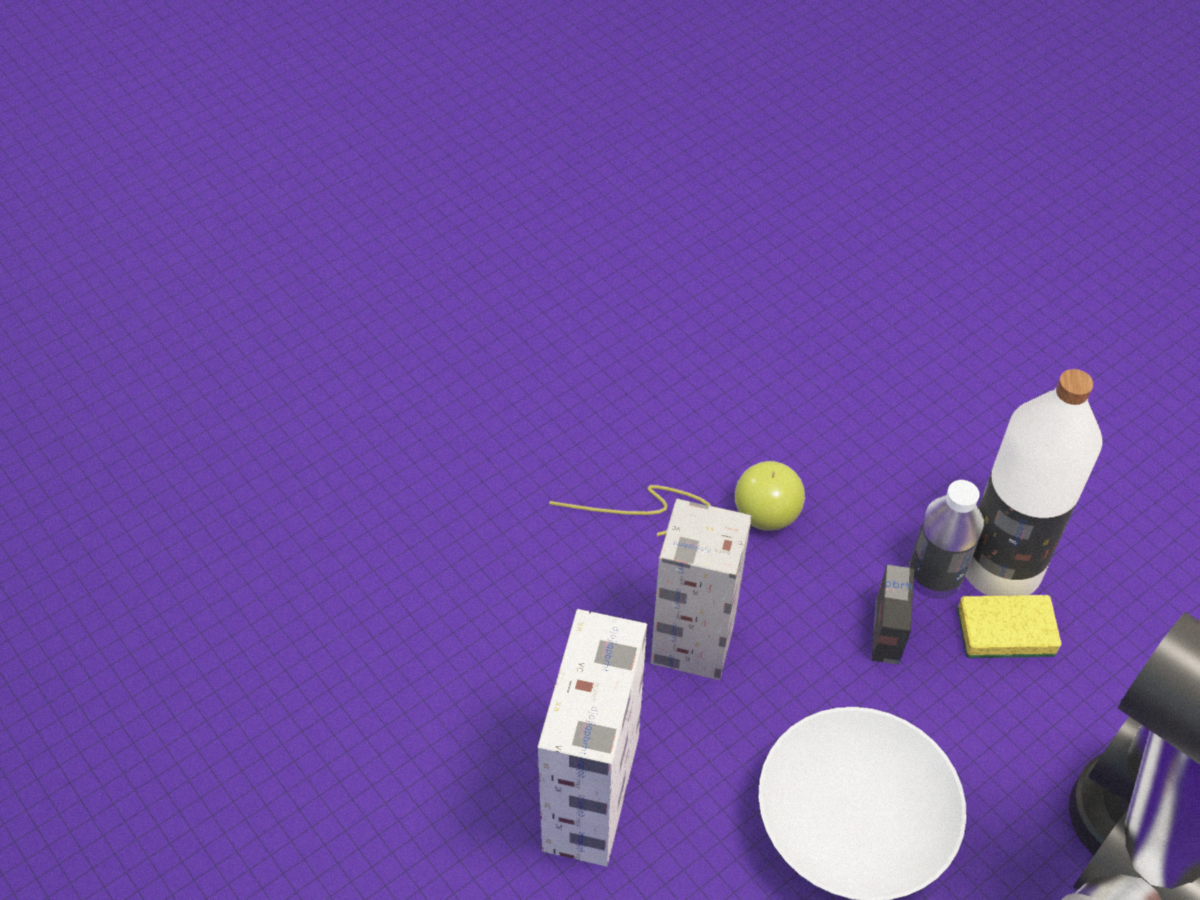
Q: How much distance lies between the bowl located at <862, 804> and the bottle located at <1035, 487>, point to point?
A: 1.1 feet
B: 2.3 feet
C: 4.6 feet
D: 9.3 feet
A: A
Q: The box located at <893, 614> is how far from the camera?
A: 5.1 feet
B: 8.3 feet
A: A
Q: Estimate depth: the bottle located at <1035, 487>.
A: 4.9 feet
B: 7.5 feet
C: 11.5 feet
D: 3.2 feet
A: A
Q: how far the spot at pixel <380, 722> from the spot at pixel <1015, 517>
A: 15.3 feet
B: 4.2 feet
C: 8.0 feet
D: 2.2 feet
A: D
